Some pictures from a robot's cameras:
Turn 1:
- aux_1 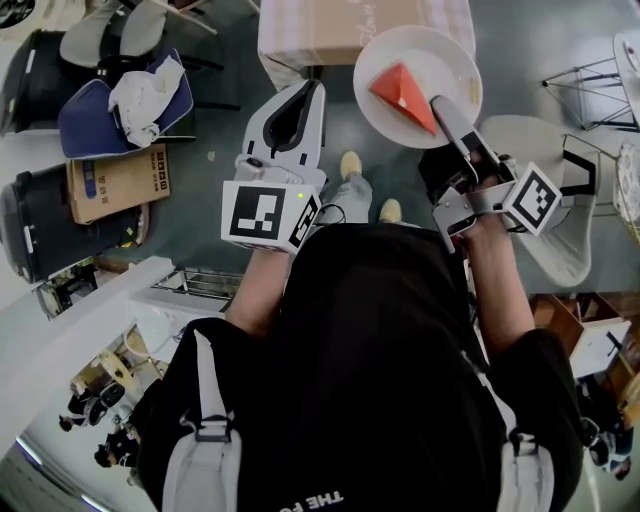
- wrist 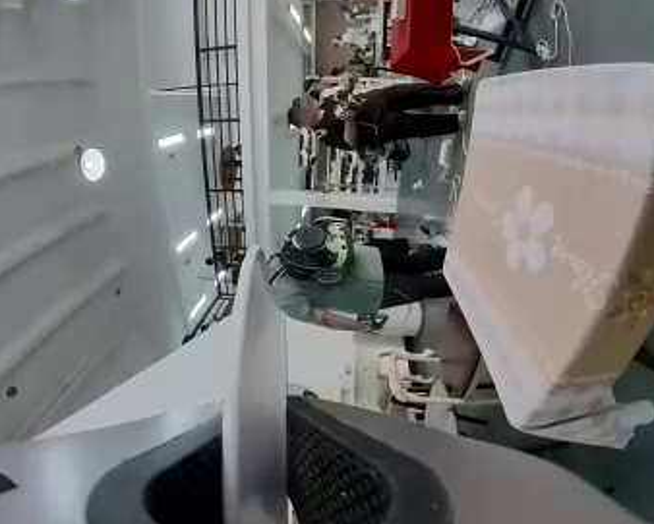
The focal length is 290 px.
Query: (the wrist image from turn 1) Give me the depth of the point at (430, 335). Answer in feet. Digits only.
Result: 9.3
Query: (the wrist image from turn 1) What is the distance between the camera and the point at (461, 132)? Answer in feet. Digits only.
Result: 7.8
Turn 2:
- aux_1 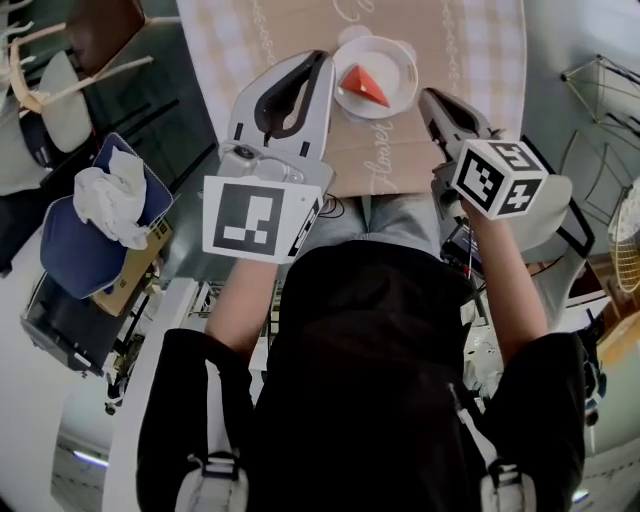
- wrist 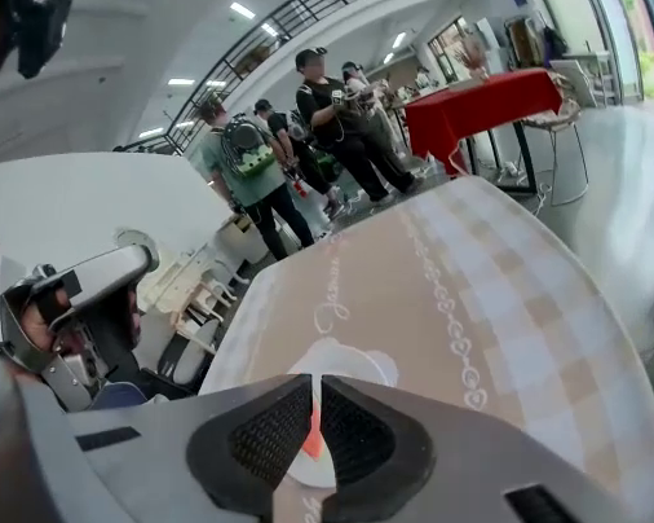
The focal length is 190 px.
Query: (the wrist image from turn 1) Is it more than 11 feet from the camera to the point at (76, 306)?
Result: yes
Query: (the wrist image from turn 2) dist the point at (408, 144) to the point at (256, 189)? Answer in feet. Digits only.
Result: 9.1
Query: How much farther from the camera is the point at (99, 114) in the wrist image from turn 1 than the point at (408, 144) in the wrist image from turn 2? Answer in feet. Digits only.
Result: 4.9
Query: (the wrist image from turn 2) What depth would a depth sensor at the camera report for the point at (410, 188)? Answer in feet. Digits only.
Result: 6.1
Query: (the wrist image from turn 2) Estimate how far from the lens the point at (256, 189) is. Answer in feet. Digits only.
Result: 4.8
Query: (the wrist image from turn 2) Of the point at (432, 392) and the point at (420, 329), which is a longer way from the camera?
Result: point at (420, 329)
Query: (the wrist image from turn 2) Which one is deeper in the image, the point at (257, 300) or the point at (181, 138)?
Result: point at (181, 138)
